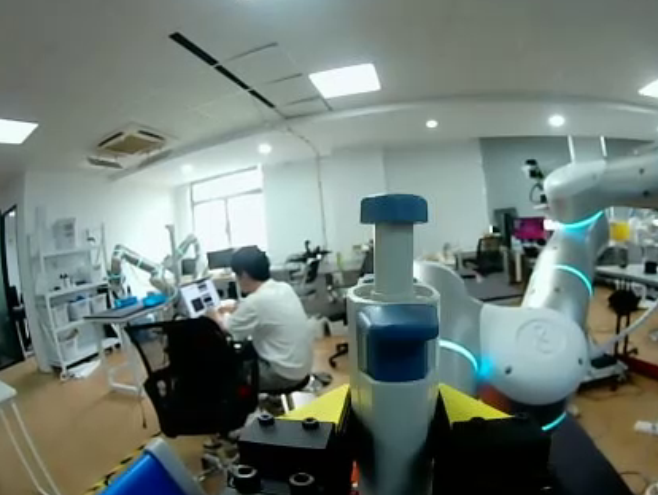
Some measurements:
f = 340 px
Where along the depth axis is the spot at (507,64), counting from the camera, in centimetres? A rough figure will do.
251
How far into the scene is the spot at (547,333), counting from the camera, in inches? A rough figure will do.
9
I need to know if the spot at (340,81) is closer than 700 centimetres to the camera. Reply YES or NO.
YES
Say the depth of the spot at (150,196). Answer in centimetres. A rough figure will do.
540
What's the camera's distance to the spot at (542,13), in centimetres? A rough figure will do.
160
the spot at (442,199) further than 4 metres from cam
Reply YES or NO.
YES
